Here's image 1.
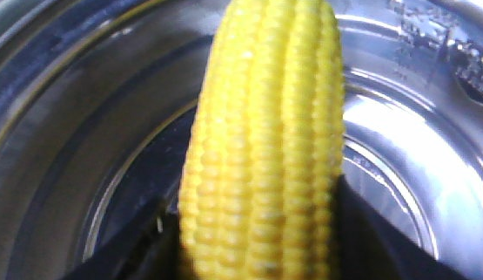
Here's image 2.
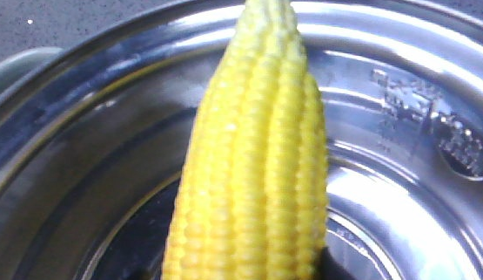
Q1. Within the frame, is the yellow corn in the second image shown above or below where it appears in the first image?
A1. Below.

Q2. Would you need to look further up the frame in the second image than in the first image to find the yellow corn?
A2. No.

